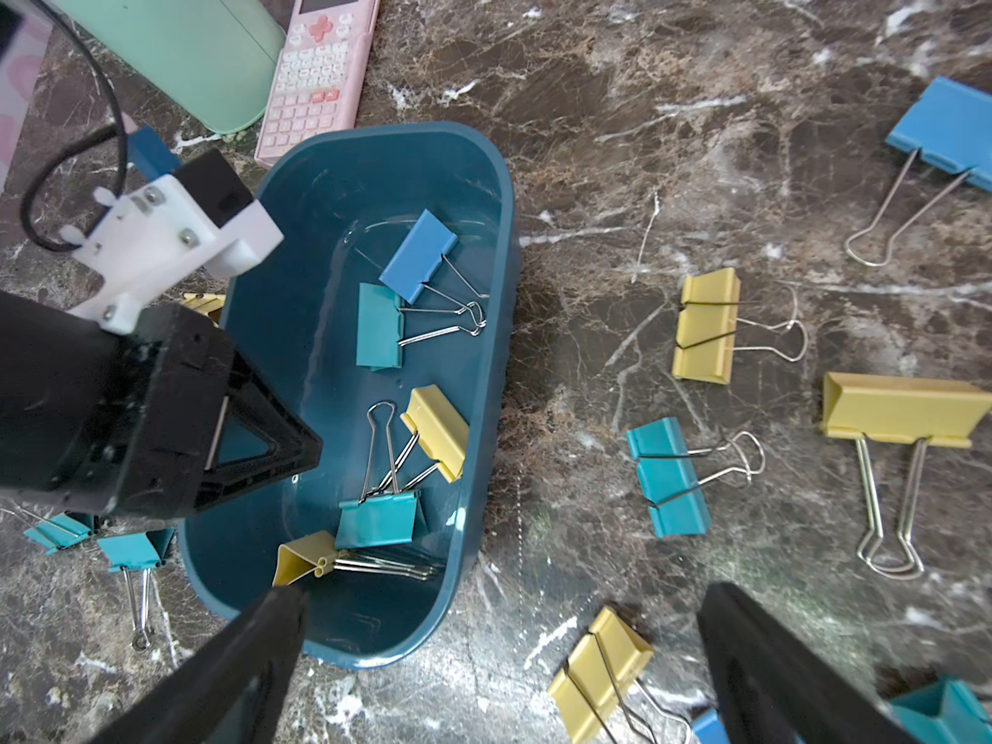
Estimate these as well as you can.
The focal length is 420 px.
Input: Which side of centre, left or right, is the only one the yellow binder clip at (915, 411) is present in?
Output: Right.
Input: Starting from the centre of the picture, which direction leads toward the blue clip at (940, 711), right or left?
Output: Right.
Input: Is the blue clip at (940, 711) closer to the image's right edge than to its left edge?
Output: Yes.
